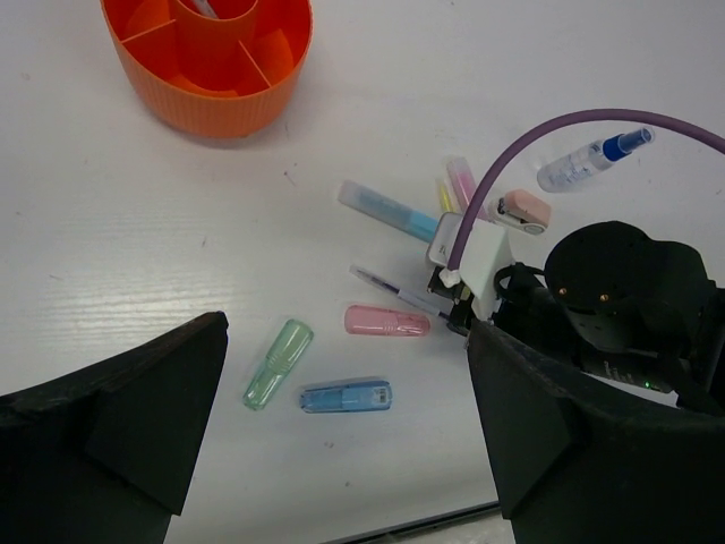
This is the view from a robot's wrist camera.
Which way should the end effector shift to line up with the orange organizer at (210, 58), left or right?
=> left
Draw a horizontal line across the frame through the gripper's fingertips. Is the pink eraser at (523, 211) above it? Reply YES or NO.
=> YES
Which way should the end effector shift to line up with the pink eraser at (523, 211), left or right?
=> right
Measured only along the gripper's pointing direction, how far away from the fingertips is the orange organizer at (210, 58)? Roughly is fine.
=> roughly 0.26 metres
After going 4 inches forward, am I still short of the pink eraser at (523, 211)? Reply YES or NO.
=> YES
